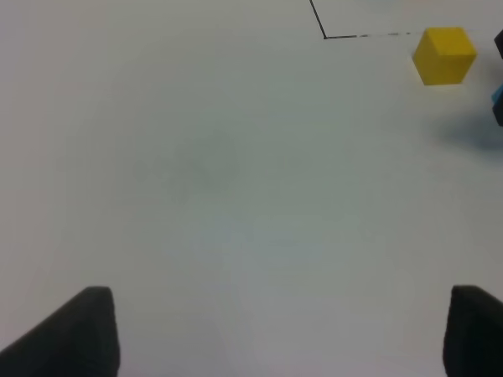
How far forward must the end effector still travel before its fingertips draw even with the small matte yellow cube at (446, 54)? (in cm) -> 38.2 cm
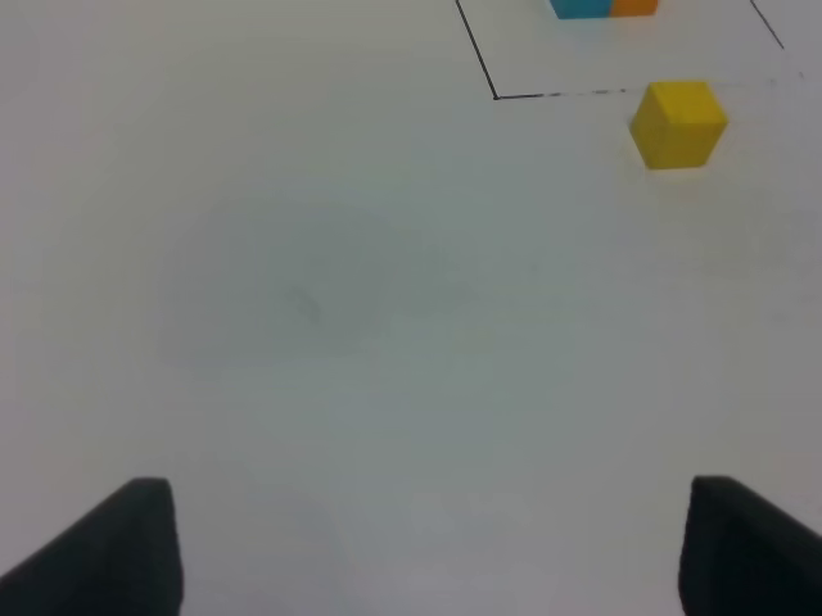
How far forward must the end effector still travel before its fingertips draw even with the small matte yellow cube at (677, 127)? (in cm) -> 38.3 cm
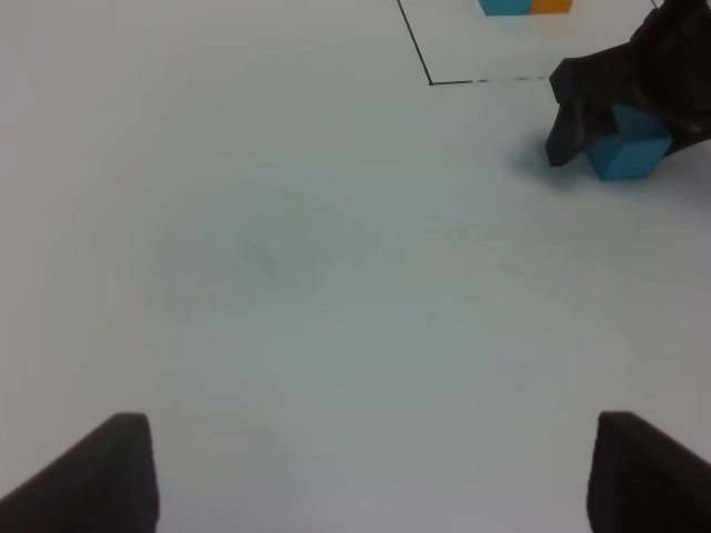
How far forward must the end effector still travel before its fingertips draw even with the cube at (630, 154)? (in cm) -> 35.3 cm
